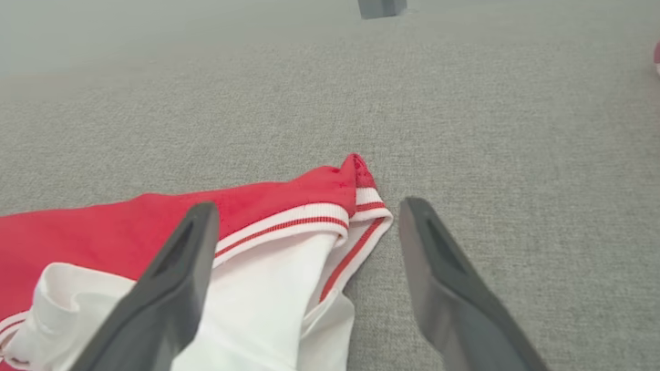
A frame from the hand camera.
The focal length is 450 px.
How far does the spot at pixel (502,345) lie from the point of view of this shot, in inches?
3 inches
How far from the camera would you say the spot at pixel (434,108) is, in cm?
26 centimetres
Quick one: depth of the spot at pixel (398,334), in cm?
18 centimetres
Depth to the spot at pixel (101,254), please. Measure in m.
0.23 metres
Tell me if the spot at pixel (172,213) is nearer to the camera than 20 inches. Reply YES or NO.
YES
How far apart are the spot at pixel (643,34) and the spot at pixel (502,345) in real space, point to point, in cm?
29 centimetres
